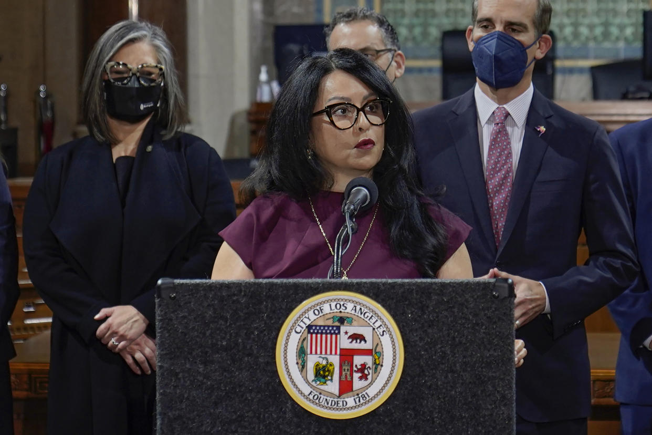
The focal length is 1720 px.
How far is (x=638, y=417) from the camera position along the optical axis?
4.41 metres

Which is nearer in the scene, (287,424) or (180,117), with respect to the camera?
(287,424)

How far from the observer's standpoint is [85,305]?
4.57 meters

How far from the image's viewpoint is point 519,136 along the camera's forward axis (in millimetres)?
4305

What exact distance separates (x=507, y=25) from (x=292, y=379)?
2.07 m

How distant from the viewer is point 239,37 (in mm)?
15389

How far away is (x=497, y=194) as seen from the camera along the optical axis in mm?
4193

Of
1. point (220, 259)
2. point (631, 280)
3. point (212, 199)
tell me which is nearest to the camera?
point (220, 259)

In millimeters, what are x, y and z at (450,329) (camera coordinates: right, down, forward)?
(186, 167, 2573)

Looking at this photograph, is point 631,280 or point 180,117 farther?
point 180,117

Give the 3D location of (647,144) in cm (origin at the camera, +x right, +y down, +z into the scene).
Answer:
(85, -19, 452)

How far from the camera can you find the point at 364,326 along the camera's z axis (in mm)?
2562

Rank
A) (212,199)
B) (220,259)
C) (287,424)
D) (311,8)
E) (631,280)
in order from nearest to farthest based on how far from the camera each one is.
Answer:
(287,424)
(220,259)
(631,280)
(212,199)
(311,8)

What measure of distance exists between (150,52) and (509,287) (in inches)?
104

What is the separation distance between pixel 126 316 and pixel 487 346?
6.84ft

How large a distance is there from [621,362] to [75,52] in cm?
874

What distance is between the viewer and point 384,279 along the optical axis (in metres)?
2.56

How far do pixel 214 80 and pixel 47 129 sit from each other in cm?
307

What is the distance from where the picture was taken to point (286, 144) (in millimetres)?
3563

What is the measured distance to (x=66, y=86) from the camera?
12702mm

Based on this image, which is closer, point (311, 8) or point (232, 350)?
point (232, 350)

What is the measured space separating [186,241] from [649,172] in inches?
50.5

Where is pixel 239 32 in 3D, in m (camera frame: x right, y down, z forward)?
(-0.77, -1.66, 15.40)
